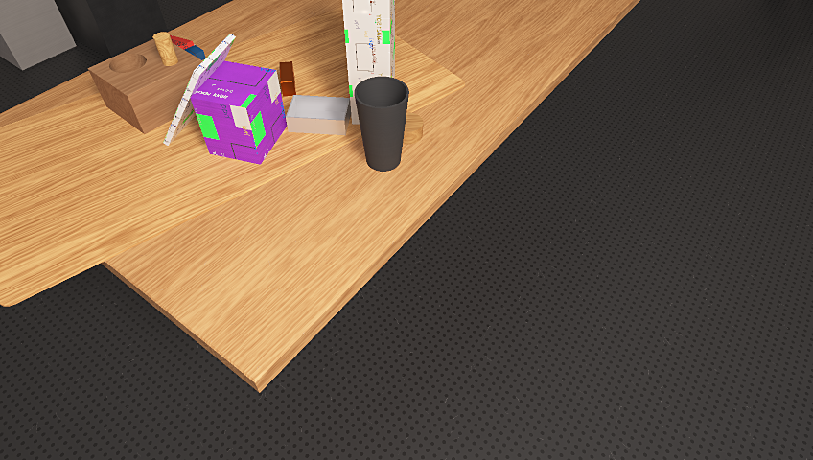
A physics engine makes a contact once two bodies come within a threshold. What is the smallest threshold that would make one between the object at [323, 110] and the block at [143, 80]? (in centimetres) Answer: 13.8 centimetres.
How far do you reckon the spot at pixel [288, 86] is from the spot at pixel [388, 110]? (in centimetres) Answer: 25.6 centimetres.
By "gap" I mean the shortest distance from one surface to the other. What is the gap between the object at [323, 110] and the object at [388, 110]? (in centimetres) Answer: 4.8 centimetres.
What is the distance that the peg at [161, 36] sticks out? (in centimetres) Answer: 4.1 centimetres.
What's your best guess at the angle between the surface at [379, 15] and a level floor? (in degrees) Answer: 90°.
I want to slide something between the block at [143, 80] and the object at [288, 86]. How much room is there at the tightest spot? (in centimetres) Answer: 10.9 centimetres.
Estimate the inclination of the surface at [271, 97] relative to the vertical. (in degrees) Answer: 0°.
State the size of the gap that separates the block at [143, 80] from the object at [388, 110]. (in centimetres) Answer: 27.4 centimetres.
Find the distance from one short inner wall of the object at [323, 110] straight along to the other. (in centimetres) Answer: 8.2 centimetres.
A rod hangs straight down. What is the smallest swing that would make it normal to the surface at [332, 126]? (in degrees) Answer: 90°.
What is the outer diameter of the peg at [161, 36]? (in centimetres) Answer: 2.2 centimetres.
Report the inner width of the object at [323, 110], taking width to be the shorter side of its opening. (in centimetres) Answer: 5.1 centimetres.
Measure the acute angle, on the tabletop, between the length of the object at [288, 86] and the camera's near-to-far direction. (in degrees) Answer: 11°.
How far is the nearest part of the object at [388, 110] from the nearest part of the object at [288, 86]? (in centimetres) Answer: 17.7 centimetres.
